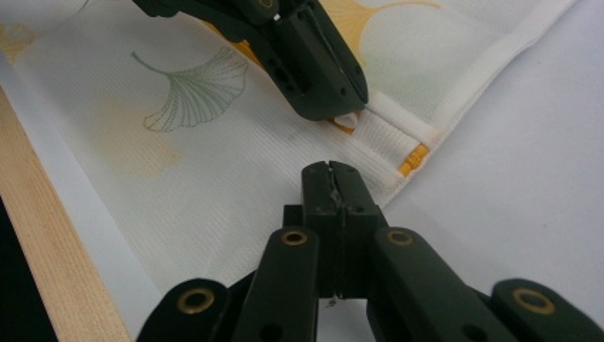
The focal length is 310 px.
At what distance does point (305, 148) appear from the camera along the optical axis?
0.123 metres

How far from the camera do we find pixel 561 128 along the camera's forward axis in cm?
11.5

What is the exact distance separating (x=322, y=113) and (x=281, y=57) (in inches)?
0.99

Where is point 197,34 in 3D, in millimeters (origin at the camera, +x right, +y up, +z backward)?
(-53, 70, -158)

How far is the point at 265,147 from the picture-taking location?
125 millimetres

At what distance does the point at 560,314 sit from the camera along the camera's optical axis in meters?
0.049

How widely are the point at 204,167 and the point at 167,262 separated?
1.52 inches

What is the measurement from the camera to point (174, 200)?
12.1 centimetres

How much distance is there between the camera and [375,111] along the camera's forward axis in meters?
0.119

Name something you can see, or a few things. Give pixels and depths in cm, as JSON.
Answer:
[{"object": "thick white hem", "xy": [388, 134], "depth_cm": 11.3}]

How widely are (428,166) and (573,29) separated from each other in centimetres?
9.4

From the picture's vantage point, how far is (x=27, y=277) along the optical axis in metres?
0.142

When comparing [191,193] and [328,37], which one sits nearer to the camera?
[328,37]

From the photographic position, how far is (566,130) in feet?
0.375

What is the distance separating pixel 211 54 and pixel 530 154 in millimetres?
142

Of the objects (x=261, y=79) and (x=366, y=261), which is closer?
(x=366, y=261)

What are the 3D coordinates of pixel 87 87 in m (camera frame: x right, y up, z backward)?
(-0.106, 0.042, -0.153)

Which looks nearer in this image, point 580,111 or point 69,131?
point 580,111
